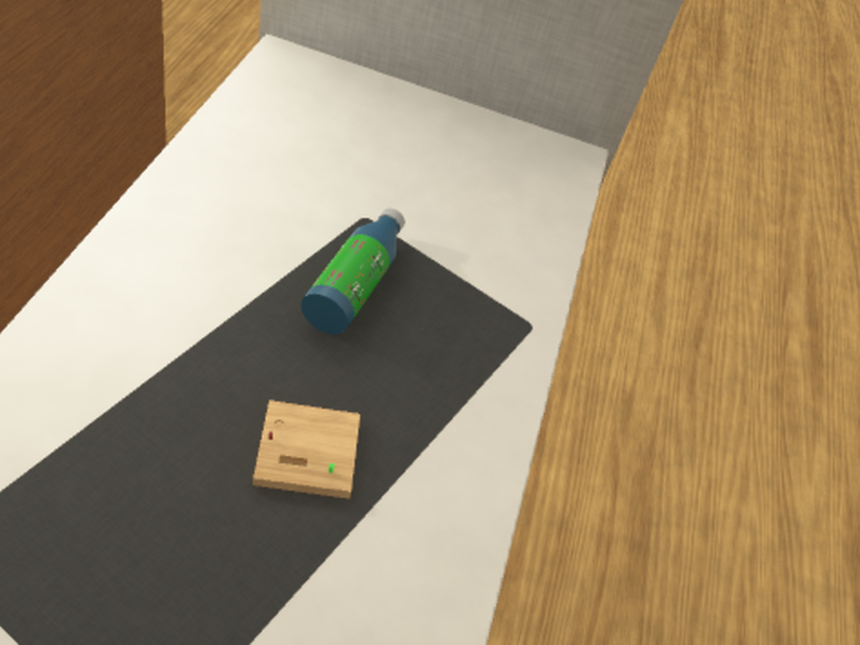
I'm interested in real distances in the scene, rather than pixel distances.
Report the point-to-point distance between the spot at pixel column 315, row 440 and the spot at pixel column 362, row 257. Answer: 215 mm
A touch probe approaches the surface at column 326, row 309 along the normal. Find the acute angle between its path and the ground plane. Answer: 1°
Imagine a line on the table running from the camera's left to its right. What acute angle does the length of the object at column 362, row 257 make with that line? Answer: 67°
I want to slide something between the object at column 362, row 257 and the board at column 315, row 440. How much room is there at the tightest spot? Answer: 97 mm
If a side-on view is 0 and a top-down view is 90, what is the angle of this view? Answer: 48°
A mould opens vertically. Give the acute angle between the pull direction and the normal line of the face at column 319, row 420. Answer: 0°
